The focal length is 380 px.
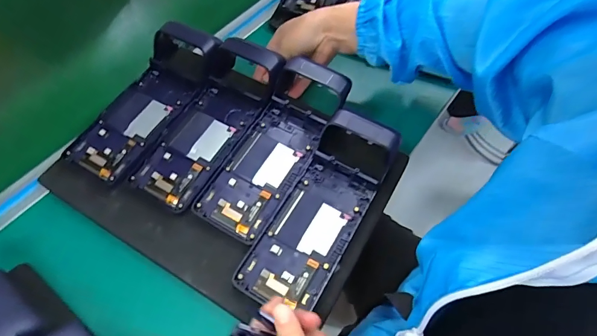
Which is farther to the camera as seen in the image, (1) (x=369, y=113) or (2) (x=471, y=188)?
(2) (x=471, y=188)

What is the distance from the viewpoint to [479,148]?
143.5 cm

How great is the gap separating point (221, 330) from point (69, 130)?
0.866 meters

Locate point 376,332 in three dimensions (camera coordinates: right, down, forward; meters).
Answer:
(0.087, 0.182, 0.423)

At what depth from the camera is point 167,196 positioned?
0.409 m

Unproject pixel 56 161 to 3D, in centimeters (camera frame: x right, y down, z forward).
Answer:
(-27.5, -0.8, 43.3)

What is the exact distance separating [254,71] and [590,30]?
0.355 meters

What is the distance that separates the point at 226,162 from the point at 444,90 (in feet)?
1.002

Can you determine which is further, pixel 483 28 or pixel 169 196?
pixel 169 196

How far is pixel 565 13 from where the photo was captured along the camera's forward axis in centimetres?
30.6

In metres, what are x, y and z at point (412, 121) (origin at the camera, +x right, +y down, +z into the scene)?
(0.156, -0.063, 0.521)

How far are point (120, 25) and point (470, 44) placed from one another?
83.6 cm

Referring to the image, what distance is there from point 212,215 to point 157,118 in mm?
151

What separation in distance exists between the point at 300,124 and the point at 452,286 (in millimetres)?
282

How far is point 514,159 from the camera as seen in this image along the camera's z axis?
0.833 feet

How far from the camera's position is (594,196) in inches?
8.83

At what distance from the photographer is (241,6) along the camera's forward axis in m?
0.835

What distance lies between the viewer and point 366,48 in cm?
43.6

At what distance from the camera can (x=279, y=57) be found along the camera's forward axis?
0.449m

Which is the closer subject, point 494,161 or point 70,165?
point 70,165

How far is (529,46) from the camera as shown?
0.327 metres

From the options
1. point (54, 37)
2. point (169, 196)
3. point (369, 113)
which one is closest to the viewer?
point (169, 196)

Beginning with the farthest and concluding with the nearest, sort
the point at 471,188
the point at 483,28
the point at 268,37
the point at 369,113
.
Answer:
the point at 471,188
the point at 268,37
the point at 369,113
the point at 483,28
